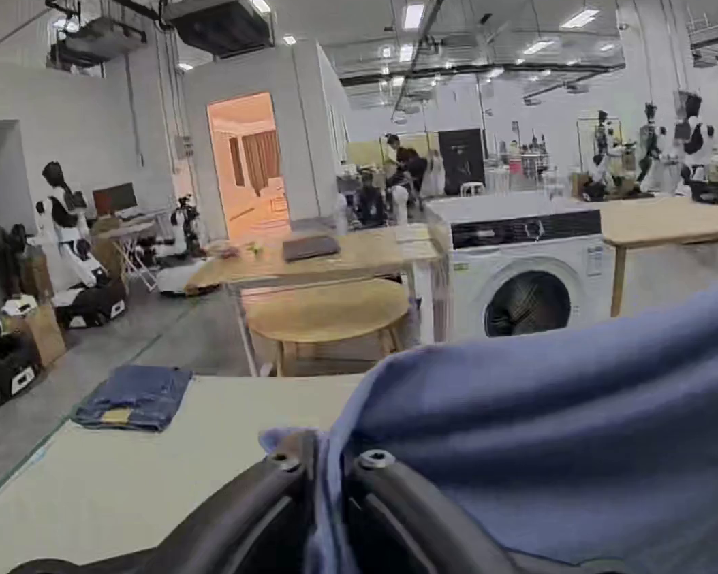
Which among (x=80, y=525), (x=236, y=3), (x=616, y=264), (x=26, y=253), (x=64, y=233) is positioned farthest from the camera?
(x=236, y=3)

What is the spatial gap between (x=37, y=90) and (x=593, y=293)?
5.848 m

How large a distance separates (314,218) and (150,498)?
5919mm

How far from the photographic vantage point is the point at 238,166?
6.413m

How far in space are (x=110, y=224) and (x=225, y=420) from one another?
178.49 inches

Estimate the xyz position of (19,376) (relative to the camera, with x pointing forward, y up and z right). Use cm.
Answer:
(187.0, -64.3, -222.5)

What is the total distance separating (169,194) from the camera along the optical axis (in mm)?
5395

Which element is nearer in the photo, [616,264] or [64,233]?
[616,264]

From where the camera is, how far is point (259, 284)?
138.5 cm

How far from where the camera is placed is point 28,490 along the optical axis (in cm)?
52.1

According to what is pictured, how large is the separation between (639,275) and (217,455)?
3571 mm

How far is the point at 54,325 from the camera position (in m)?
2.403

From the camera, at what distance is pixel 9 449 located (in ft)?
4.534

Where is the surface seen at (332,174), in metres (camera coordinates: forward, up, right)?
(6.053, 1.807, -0.406)

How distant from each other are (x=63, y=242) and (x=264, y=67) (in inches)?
169.11

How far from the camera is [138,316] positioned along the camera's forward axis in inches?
125.26

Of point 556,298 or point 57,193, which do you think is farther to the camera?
point 57,193

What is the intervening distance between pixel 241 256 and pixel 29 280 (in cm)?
366.1

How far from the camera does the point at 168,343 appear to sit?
8.631 ft

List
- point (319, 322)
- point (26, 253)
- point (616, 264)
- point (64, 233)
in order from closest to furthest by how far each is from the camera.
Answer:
point (616, 264) → point (319, 322) → point (64, 233) → point (26, 253)

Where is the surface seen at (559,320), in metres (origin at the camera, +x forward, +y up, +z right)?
(1.425, -0.140, 0.800)

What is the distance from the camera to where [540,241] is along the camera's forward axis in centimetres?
124.8

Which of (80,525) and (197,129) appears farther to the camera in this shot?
(197,129)
